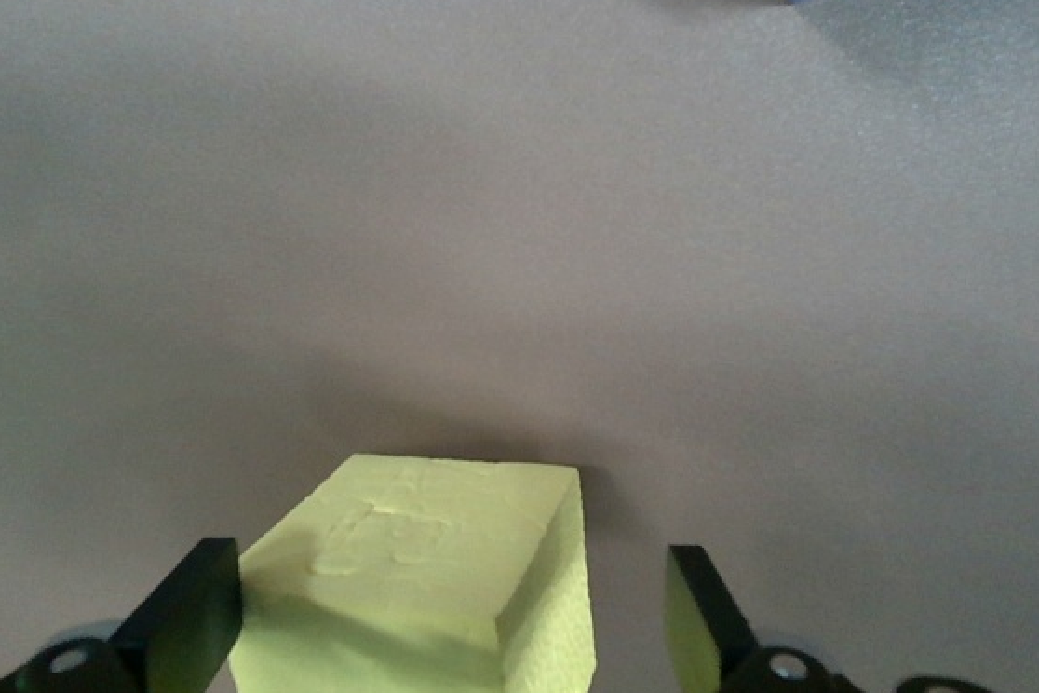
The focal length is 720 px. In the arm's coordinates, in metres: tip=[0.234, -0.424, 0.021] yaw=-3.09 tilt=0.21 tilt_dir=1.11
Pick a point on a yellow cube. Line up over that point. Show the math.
Yellow cube: at (431, 598)
Where the gripper would land: (455, 580)
Error right in the picture ≈ 0.000 m
Error up in the picture ≈ 0.015 m, after correcting for the viewing angle (in raw pixels, the point is below the landing spot)
Picture right, in the arm's axes = (cos(yaw), sin(yaw)) = (cos(-3.09), sin(-3.09)) = (-0.999, -0.052)
Picture up, in the arm's axes = (-sin(yaw), cos(yaw)) = (0.052, -0.999)
Move = error right × picture right + error up × picture up = 0.000 × (-0.999, -0.052) + 0.015 × (0.052, -0.999) = (0.001, -0.015) m
Goal = tip + move = (0.234, -0.424) + (0.001, -0.015) = (0.235, -0.439) m
Length of the move = √(0.001² + (-0.015)²) = 0.015 m
Lined up already (within 0.02 m)? 0.015 < 0.02, so yes
